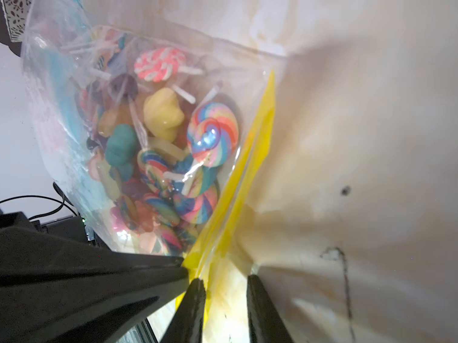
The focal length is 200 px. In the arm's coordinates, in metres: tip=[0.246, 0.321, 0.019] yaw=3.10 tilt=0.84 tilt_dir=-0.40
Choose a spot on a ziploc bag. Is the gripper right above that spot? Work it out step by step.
Ziploc bag: at (161, 167)
Going straight down, the gripper lands at: (241, 280)
Error right in the image ~ -0.038 m
Error up in the image ~ 0.050 m
Image right, in the arm's axes = (cos(yaw), sin(yaw)) = (cos(3.10), sin(3.10)) = (-0.999, 0.042)
Image up, in the arm's axes = (-sin(yaw), cos(yaw)) = (-0.042, -0.999)
Move = error right * image right + error up * image up = -0.038 * (-0.999, 0.042) + 0.050 * (-0.042, -0.999) = (0.036, -0.052) m
Target = tip + move = (0.246, 0.321) + (0.036, -0.052) = (0.282, 0.269) m
Length of the move = sqrt(0.036**2 + (-0.052)**2) = 0.063 m
Lined up (within 0.02 m)? 0.063 >= 0.02, so no
